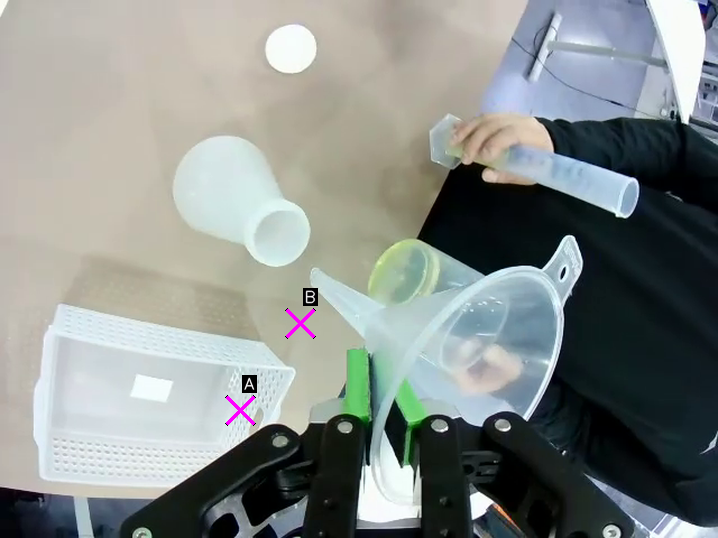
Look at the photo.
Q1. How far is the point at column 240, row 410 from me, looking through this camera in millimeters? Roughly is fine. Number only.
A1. 525

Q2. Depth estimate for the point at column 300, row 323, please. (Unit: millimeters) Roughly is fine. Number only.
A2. 535

